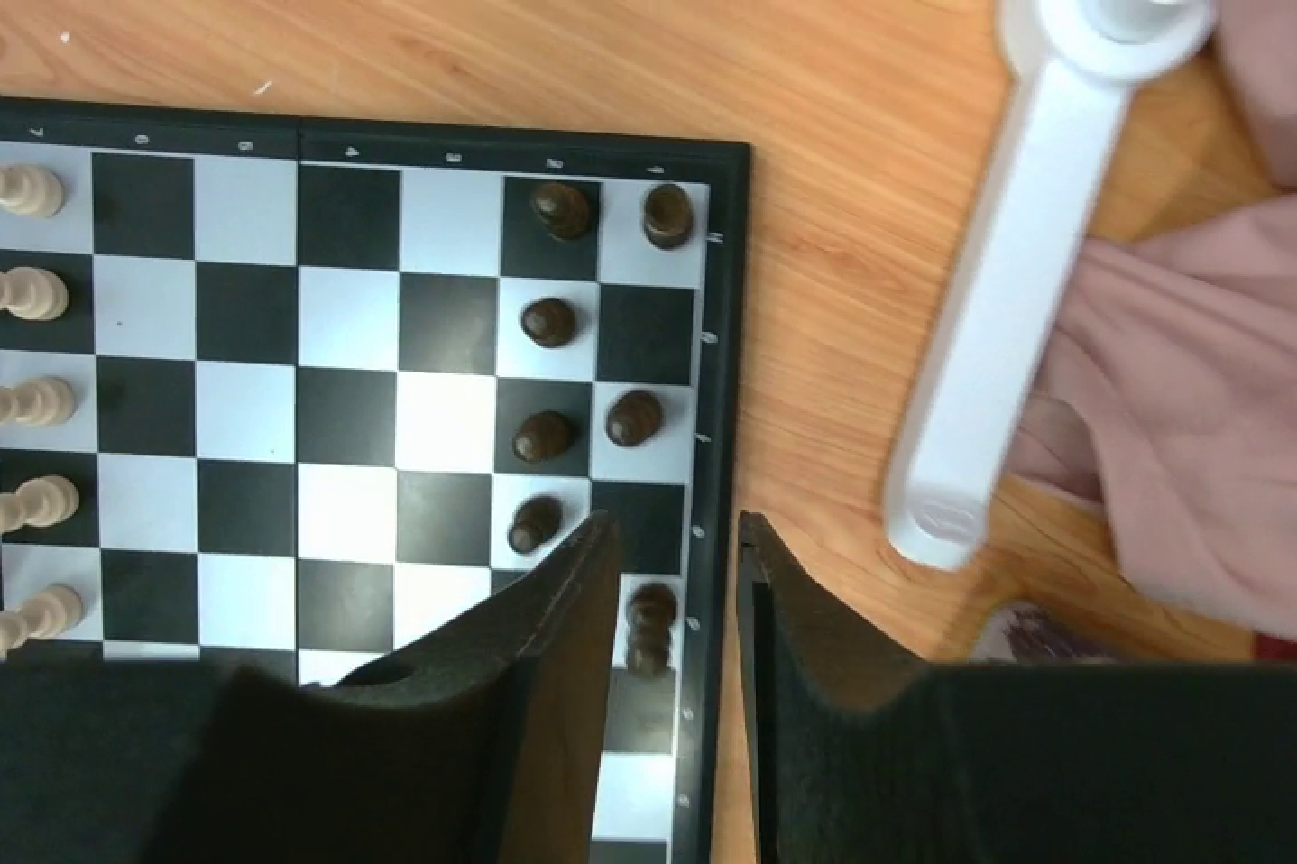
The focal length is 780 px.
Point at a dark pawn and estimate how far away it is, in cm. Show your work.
Pixel: (634, 419)
Opposite edges: (611, 440), (655, 397)
Size in the image = √((655 - 611)² + (440 - 397)²) = 62 px
True size ≈ 2.0 cm
Distance from the camera = focal length × true size / size in the image = 780 × 2.0 / 62 = 25.2 cm
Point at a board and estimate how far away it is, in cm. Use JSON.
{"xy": [303, 260], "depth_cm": 24.3}
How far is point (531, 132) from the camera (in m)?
0.24
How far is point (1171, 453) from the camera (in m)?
0.24
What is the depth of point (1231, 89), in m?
0.26
